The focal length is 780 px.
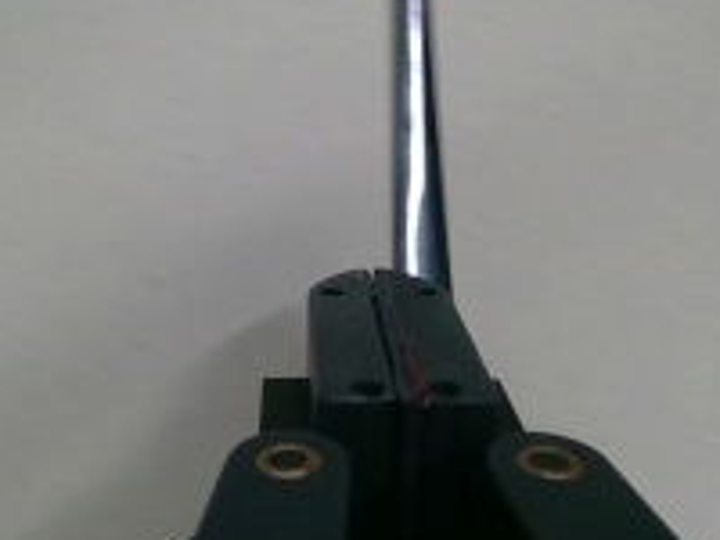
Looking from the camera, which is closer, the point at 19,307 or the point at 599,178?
the point at 19,307

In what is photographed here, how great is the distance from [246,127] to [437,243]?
0.038m

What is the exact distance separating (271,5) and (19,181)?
0.056 metres

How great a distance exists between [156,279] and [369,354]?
46 mm

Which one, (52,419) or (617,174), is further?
(617,174)

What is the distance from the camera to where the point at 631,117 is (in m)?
0.155

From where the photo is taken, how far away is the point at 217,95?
13.4cm

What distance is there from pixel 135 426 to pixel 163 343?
0.043 feet

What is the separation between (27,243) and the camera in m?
0.116

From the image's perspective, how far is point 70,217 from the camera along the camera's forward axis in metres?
0.119

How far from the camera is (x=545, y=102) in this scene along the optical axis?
0.498 ft

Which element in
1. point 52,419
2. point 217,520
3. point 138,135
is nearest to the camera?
point 217,520

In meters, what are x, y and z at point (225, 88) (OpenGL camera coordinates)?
(-0.024, 0.031, -0.135)

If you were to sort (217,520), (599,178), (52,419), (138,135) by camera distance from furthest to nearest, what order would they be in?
(599,178)
(138,135)
(52,419)
(217,520)

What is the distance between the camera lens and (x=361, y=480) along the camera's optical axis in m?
0.078

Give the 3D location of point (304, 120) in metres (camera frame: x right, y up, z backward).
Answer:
(-0.010, 0.026, -0.137)

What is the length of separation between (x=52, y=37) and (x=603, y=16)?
0.106 meters

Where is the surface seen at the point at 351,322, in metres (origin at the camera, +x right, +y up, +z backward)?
(-0.001, -0.006, -0.093)

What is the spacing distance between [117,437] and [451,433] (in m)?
0.054

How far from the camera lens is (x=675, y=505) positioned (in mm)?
131

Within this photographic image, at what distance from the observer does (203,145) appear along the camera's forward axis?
0.130 metres

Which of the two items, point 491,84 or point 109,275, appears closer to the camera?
point 109,275

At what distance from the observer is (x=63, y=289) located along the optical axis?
11.4 cm
